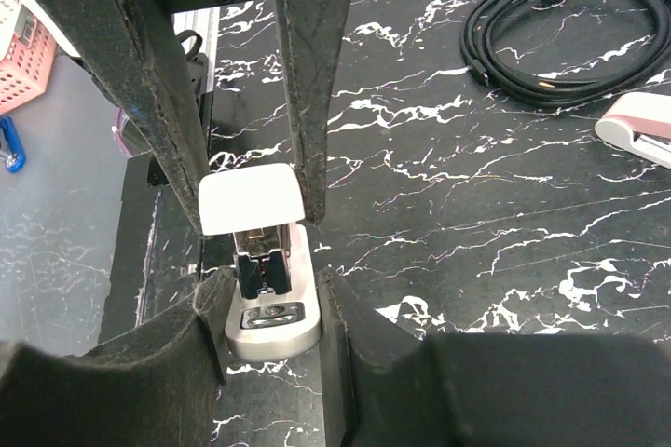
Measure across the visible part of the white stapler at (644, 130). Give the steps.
Actual size: about 4.4 cm
Edges: (641, 156), (649, 93)
Size in the image = sqrt((649 - 641)^2 + (156 - 93)^2) = 64 px
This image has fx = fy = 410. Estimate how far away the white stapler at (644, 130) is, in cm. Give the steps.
Distance from the camera = focal length * actual size / size in the image = 410 * 4.4 / 64 = 28.2 cm
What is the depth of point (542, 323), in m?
0.283
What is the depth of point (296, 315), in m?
0.121
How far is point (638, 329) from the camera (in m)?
0.261
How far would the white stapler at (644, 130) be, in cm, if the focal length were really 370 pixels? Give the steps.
Distance from the camera = focal length * actual size / size in the image = 370 * 4.4 / 64 = 25.4 cm
